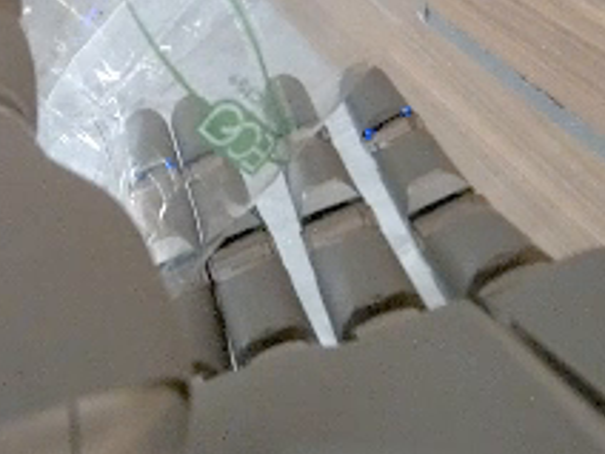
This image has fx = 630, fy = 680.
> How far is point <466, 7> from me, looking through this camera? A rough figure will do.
29 cm.
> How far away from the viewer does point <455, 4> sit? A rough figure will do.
30 cm.
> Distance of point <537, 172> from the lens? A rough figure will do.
37 cm.
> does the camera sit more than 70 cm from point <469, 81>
No.
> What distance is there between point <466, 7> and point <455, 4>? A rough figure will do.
1 cm.
